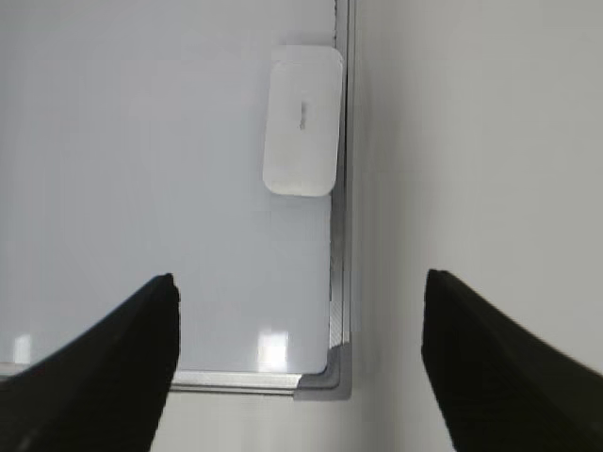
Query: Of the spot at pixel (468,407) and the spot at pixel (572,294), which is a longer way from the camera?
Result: the spot at pixel (572,294)
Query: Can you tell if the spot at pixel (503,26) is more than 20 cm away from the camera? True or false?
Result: true
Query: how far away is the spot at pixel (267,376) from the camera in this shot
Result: 39.2 cm
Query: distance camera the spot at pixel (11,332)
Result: 40.4 cm
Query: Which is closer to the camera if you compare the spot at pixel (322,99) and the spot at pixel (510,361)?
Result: the spot at pixel (510,361)
